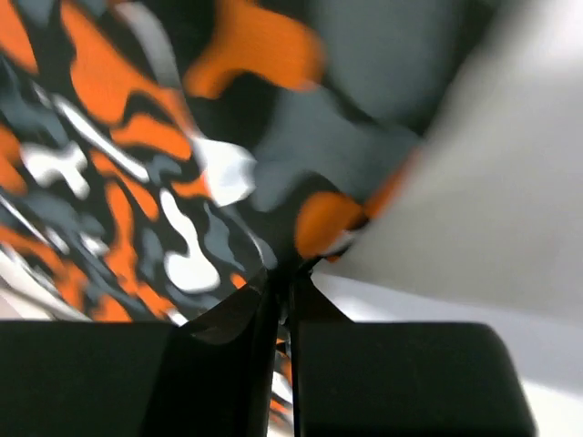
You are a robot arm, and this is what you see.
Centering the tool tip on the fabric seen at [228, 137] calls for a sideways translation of 2 cm to the left.
